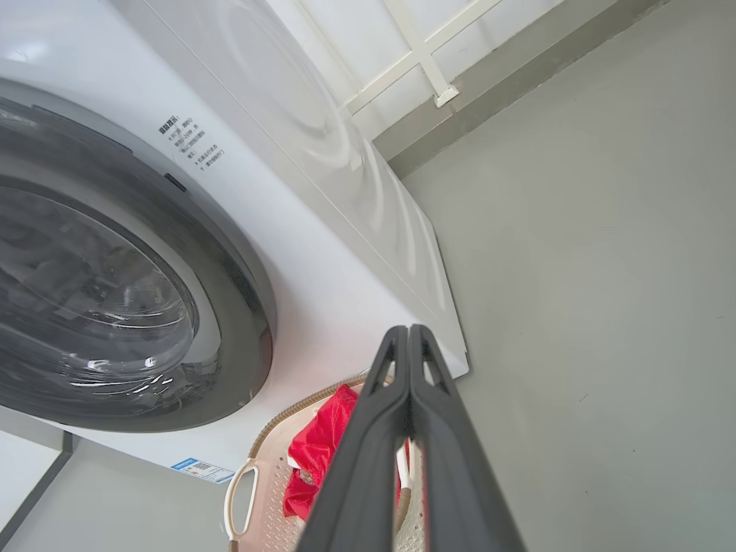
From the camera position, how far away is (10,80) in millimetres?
333

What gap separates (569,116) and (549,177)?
0.729 feet

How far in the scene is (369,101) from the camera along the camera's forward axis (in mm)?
1361

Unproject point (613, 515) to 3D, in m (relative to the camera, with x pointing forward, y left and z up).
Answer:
(0.377, -0.277, -0.270)

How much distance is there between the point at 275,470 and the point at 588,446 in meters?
0.485

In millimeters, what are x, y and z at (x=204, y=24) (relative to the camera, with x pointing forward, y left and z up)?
(414, 168, 259)

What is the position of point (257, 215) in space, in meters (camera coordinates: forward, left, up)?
(0.407, 0.115, 0.063)

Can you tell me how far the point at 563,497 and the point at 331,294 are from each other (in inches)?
15.11

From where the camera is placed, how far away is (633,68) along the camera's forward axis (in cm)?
88.1

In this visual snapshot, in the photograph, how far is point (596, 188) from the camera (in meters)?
0.713

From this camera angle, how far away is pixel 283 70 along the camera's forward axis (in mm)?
563

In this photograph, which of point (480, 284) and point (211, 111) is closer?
point (211, 111)

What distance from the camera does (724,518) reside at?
0.317m

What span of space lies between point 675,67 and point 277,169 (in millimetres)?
927

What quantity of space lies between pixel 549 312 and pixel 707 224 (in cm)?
26.2

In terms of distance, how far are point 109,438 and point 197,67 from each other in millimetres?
655

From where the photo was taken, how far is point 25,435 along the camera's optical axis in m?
1.519

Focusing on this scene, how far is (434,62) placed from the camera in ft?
4.126

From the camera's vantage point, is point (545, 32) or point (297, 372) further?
point (545, 32)

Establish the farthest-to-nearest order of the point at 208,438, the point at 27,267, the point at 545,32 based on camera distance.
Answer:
the point at 545,32 → the point at 208,438 → the point at 27,267

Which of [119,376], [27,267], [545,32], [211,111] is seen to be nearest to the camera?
[211,111]

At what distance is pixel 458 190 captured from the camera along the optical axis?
3.373ft

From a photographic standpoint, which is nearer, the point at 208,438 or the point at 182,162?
the point at 182,162
